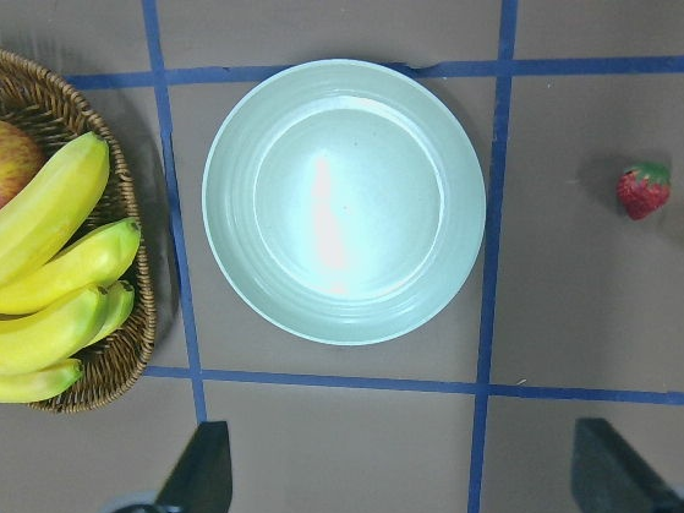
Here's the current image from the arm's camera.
Image vertical correction to aim the fingers at the small red strawberry @ (645, 183):
up
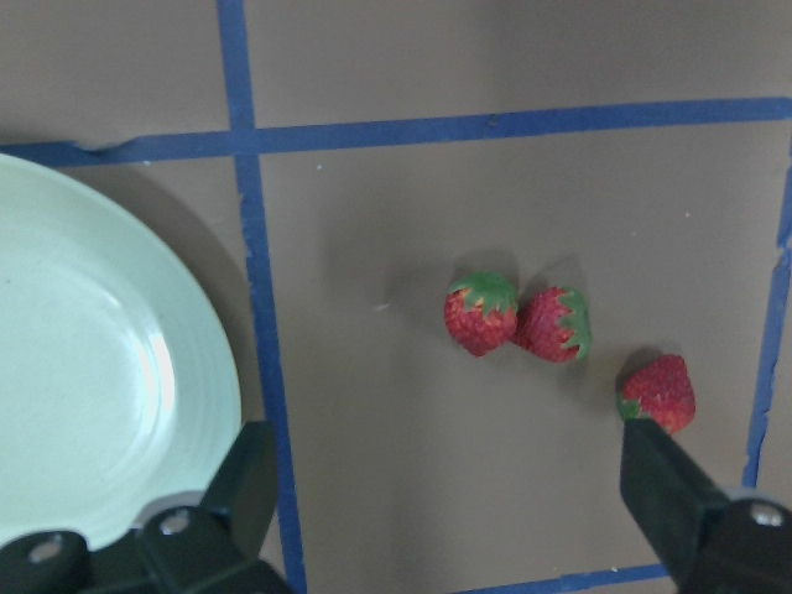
Image vertical correction to aim the fingers at the small red strawberry @ (483, 300):
up
